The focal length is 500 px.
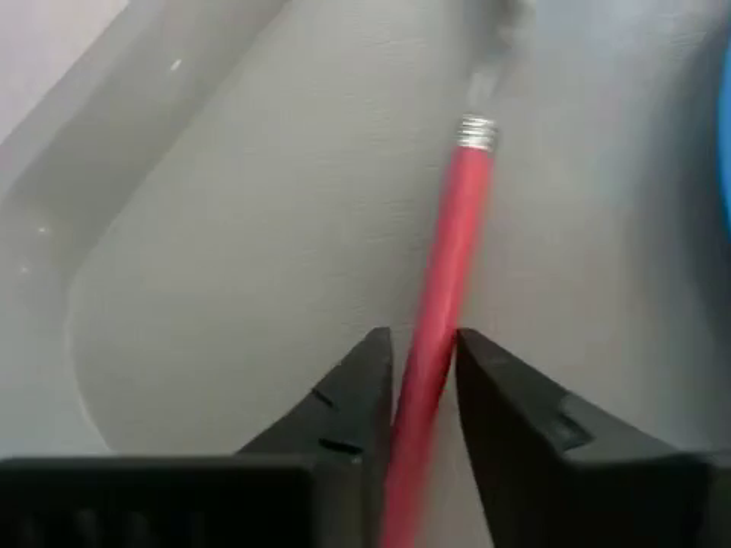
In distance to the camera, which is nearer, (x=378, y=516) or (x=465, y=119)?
(x=378, y=516)

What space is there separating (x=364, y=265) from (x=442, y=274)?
2.4 cm

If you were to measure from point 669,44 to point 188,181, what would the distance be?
0.442 ft

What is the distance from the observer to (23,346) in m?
0.116

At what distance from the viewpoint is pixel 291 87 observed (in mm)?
135

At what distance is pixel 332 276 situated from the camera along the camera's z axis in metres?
0.121

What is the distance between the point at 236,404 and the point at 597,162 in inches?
4.20

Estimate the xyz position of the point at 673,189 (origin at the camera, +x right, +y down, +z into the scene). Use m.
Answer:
(0.077, -0.021, 0.119)

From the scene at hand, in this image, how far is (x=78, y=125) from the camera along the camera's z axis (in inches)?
4.79

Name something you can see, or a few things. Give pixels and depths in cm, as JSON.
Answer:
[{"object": "fork", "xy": [446, 261], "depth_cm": 10.4}, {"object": "tray", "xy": [8, 242], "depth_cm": 11.7}]

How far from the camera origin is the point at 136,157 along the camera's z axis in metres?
0.128

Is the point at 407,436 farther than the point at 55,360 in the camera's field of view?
No

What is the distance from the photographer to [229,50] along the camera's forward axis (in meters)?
0.136

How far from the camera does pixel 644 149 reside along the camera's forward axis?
0.402 feet

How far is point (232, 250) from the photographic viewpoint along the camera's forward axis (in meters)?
0.124

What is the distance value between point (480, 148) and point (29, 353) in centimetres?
11.4

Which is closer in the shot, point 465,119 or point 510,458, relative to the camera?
point 510,458

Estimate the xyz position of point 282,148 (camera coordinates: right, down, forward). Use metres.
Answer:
(-0.022, -0.033, 0.131)
